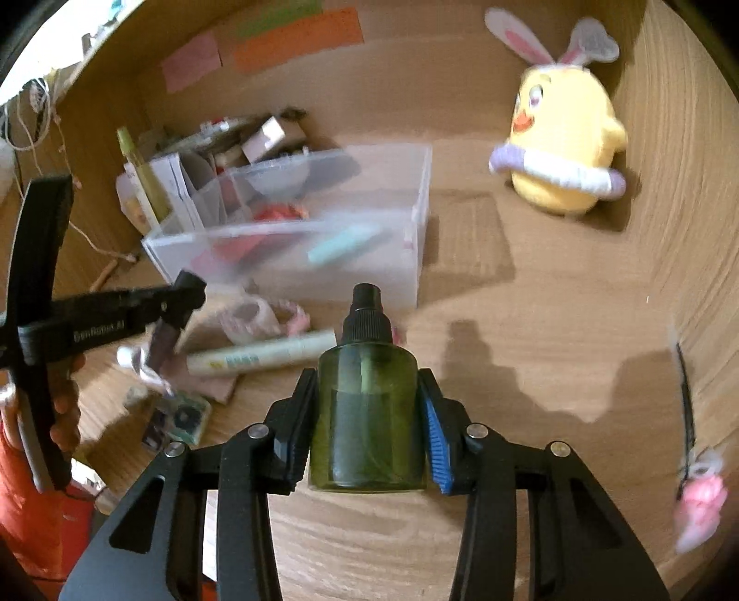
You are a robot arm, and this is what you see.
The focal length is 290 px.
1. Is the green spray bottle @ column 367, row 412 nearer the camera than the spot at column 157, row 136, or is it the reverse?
the green spray bottle @ column 367, row 412
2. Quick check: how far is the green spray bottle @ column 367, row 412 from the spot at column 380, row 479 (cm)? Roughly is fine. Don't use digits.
two centimetres
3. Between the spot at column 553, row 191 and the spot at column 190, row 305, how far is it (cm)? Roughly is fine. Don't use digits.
thirty-four centimetres
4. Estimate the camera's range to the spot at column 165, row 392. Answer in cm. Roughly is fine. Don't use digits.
eighteen centimetres
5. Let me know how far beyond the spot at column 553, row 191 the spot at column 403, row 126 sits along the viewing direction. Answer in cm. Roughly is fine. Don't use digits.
thirteen centimetres
